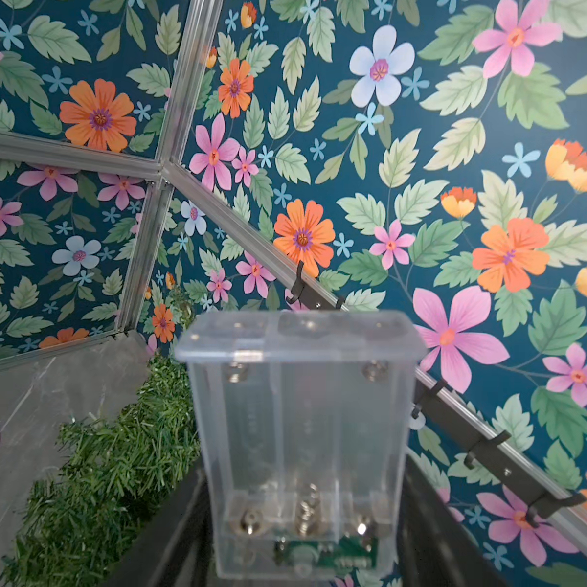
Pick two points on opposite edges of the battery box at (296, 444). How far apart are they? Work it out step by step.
Physical span: about 4.7 cm
Edges: (200, 443), (406, 446)
Span in pixels = sqrt((406 - 200)^2 + (446 - 443)^2) = 206 px
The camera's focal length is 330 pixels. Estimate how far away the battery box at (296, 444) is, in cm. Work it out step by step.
Distance from the camera = focal length * physical span / span in pixels = 330 * 4.7 / 206 = 7.5 cm
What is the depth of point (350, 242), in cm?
47.8
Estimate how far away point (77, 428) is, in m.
0.275
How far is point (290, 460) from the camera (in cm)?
7.7
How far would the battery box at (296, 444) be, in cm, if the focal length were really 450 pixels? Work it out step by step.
Distance from the camera = focal length * physical span / span in pixels = 450 * 4.7 / 206 = 10.3 cm
